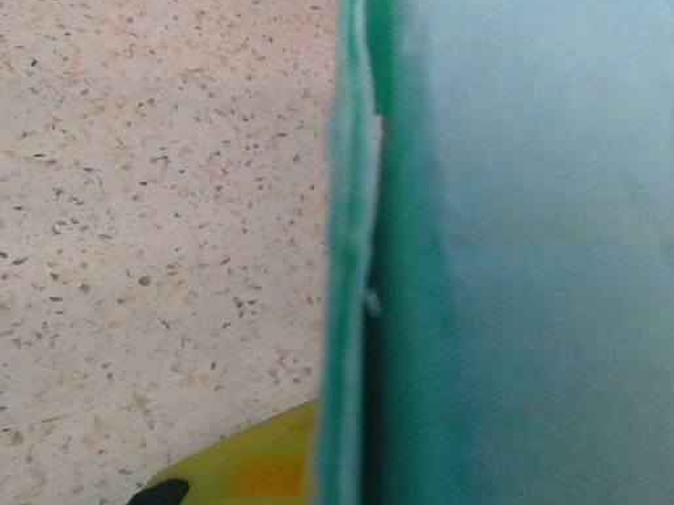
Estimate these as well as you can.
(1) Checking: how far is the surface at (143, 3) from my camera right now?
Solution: about 20.0 cm
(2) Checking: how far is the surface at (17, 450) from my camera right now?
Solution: about 12.0 cm
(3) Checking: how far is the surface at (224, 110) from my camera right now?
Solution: about 18.9 cm
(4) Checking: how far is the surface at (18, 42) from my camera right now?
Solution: about 17.1 cm
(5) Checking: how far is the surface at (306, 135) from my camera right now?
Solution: about 19.8 cm
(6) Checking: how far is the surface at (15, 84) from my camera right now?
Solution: about 16.3 cm
